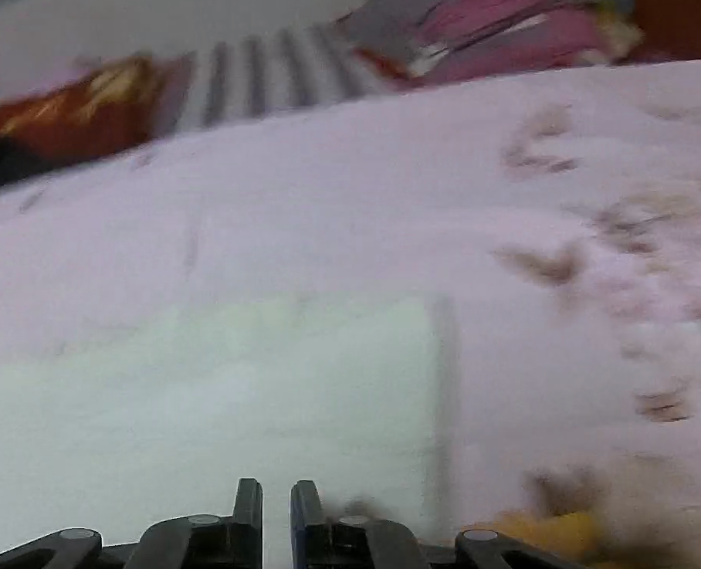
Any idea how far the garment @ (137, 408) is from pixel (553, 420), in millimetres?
175 millimetres
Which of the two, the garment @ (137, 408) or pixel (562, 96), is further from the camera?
Pixel (562, 96)
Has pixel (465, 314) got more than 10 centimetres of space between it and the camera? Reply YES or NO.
YES
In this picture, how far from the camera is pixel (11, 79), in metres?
1.475 metres
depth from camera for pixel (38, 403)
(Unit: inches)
9.6 inches
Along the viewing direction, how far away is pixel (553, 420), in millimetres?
208 millimetres
